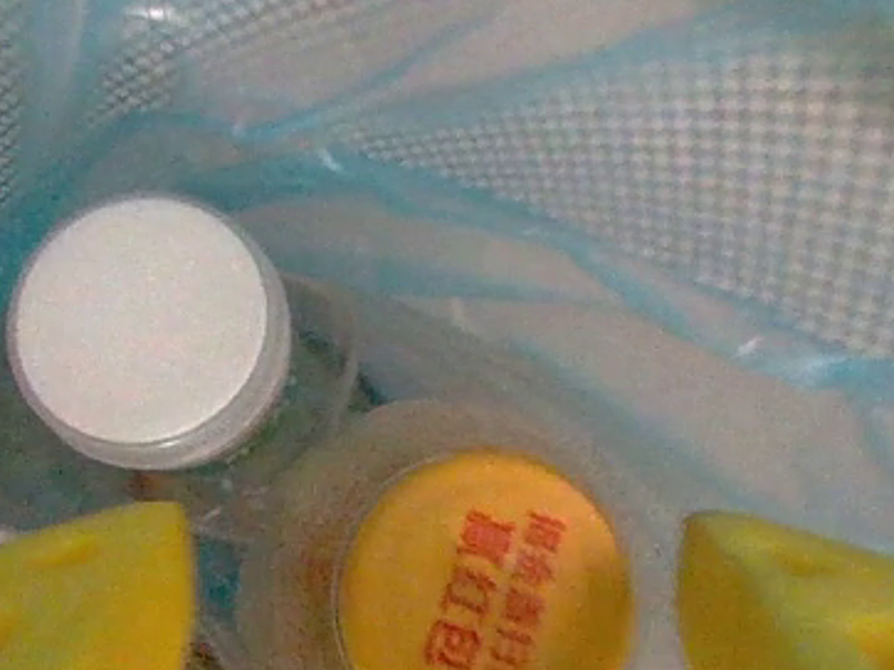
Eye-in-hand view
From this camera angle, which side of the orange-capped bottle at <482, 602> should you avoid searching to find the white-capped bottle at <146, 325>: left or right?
Right
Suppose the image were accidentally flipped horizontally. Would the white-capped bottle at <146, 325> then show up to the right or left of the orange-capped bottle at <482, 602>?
Right
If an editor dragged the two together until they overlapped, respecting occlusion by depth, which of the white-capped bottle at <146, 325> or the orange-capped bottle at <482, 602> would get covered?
The white-capped bottle
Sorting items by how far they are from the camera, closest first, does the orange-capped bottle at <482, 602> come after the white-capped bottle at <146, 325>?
No
